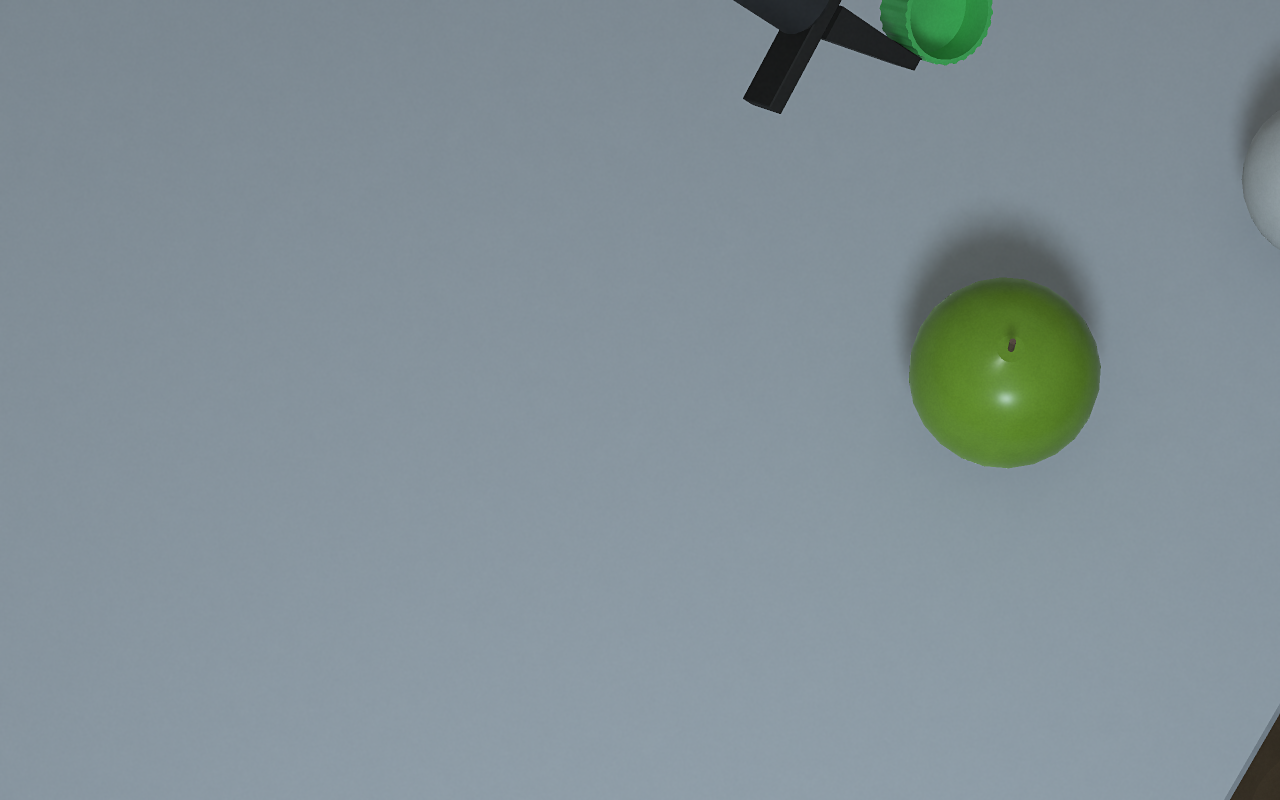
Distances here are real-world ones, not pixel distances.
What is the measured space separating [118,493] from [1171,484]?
41.6 cm

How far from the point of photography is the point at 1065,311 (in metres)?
1.702

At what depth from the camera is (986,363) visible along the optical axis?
1686mm

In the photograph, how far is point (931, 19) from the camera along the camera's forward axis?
165.7 cm

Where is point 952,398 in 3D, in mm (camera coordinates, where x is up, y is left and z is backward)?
(1, -120, -1692)

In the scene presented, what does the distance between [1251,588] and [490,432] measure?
1.003ft

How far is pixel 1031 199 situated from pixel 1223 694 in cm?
21.4

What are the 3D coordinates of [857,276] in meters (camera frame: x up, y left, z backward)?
(0.049, -0.087, -1.766)

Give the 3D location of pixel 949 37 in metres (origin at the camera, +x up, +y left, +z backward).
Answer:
(0.136, -0.116, -1.662)

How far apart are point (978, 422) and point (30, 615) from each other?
37.9cm

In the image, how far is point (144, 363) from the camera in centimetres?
175.9

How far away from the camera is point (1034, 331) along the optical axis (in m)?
1.690

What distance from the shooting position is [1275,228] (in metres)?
1.726

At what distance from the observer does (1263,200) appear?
1724 mm

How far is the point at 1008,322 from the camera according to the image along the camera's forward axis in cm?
169.1

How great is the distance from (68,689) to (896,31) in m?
0.413

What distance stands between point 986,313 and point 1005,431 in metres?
0.046

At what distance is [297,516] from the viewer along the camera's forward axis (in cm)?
174.2
